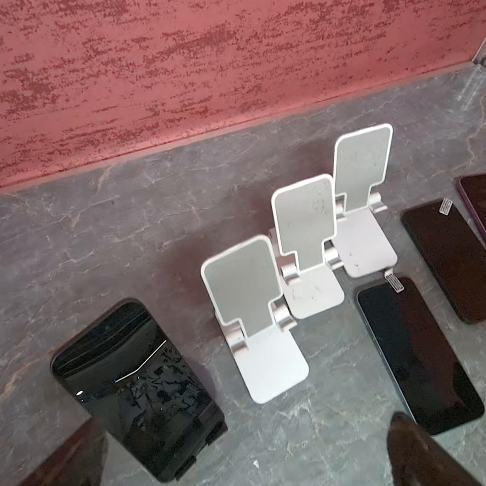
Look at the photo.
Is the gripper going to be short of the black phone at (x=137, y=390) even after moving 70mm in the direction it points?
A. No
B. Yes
B

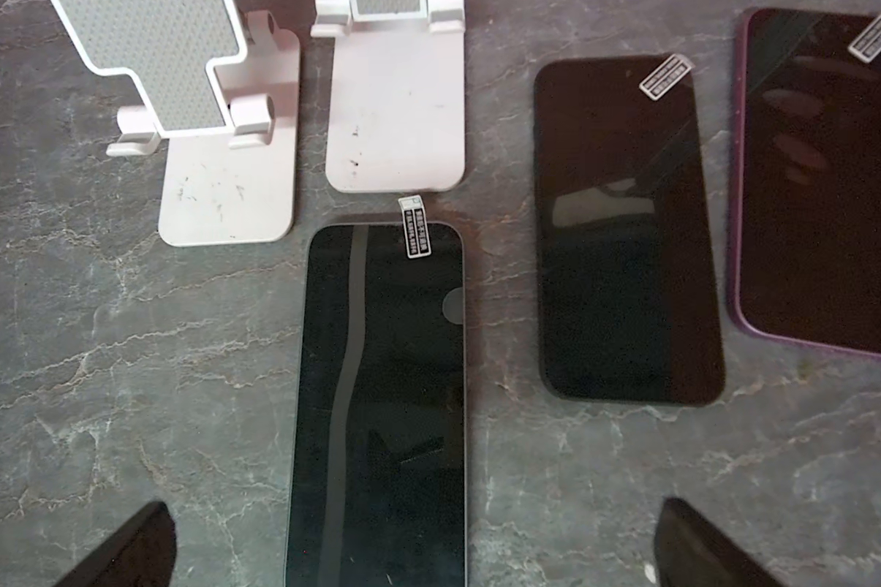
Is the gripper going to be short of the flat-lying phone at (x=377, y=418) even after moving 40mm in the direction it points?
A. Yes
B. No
A

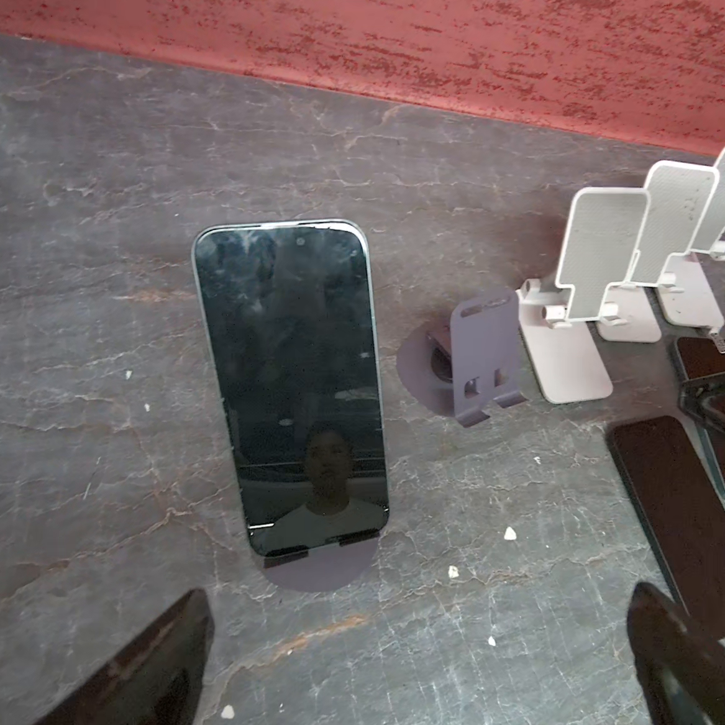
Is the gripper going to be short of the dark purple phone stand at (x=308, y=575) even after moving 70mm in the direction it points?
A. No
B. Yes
B

